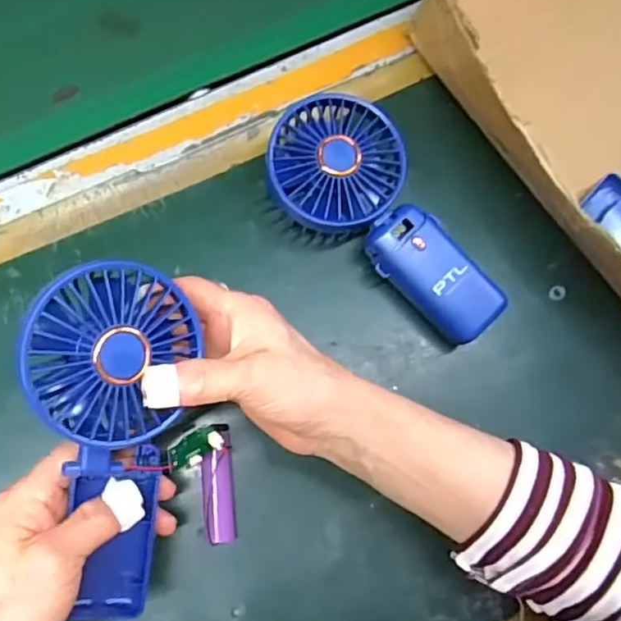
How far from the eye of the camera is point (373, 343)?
404 millimetres

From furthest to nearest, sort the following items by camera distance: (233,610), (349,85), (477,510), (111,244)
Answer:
(349,85), (111,244), (233,610), (477,510)

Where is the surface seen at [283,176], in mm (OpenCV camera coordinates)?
(-18, -84, 381)

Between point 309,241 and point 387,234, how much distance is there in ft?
0.198

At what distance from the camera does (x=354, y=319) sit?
406 mm

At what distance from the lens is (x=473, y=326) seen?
39.4 centimetres

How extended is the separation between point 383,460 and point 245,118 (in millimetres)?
258

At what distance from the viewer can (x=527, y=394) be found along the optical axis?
0.416m

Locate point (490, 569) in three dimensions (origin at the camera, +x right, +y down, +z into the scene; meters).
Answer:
(0.097, 0.140, 0.333)

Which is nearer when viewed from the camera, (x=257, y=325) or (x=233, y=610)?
(x=257, y=325)

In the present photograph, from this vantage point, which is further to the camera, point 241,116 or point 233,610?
point 241,116

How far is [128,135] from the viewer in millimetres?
413

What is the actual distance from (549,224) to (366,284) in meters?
0.132

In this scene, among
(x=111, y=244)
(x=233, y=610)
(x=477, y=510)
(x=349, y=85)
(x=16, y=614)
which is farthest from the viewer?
(x=349, y=85)

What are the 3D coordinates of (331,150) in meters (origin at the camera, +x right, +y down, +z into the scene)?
(0.012, -0.099, 0.379)

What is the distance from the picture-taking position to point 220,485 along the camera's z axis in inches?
14.03

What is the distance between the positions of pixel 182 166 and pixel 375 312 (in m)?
0.165

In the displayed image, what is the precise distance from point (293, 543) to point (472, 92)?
0.316 m

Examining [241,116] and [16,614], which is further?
[241,116]

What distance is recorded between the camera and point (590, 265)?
43.1 centimetres

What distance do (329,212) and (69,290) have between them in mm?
176

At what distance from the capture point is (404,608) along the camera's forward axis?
0.368 m

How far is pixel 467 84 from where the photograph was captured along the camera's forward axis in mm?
424
